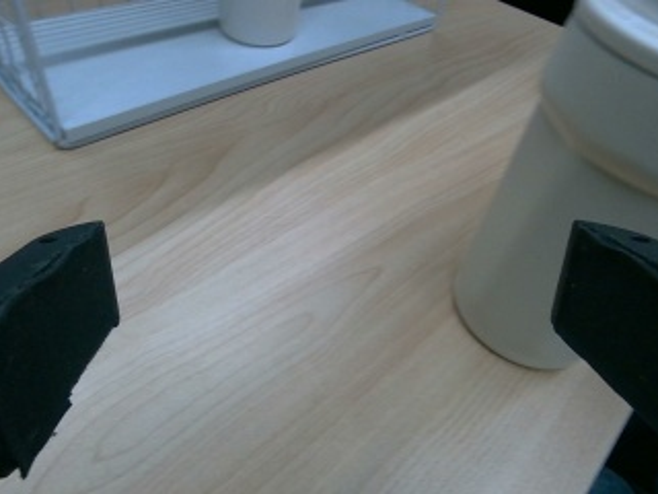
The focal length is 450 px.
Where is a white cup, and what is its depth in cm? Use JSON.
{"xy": [258, 21], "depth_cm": 34.2}
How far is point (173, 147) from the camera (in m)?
0.286
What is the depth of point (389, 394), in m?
0.191
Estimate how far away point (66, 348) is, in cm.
6.8
